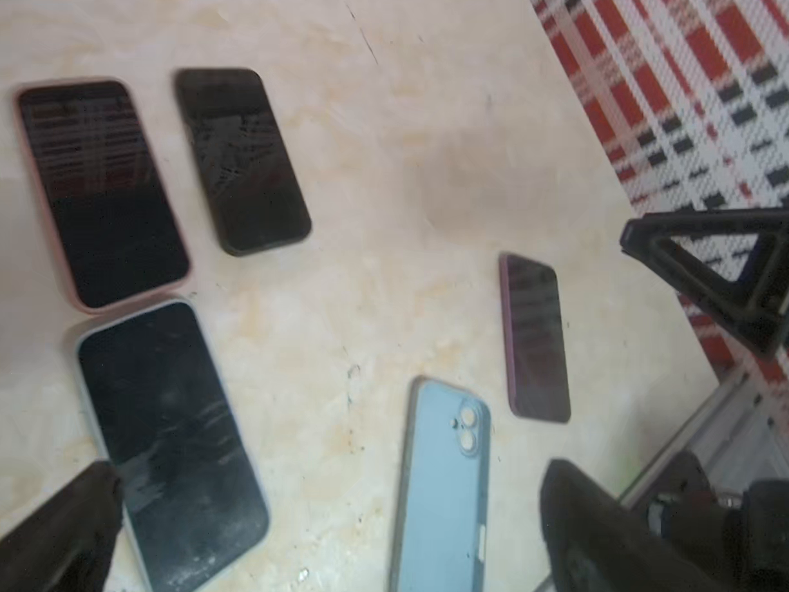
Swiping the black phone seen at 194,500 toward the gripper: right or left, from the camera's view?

right

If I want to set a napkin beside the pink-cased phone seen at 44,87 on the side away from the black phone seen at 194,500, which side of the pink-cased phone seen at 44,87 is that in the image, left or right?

left

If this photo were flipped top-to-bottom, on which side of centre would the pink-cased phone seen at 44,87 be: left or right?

left

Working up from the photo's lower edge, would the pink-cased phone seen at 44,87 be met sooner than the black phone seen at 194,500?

no

